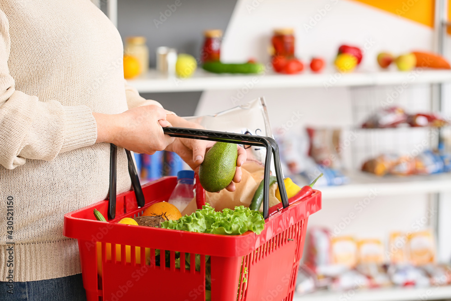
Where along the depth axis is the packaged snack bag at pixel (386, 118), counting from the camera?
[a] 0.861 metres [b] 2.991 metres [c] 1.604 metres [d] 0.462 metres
b
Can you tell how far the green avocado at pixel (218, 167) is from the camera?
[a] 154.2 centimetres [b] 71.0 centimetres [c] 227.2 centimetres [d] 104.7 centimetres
a
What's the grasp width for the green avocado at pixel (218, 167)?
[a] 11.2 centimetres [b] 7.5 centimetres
b
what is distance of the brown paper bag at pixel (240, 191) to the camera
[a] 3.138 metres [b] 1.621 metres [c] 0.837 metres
b
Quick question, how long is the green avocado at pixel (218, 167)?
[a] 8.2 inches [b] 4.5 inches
b
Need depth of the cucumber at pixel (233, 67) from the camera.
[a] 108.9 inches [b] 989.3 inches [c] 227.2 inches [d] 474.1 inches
a
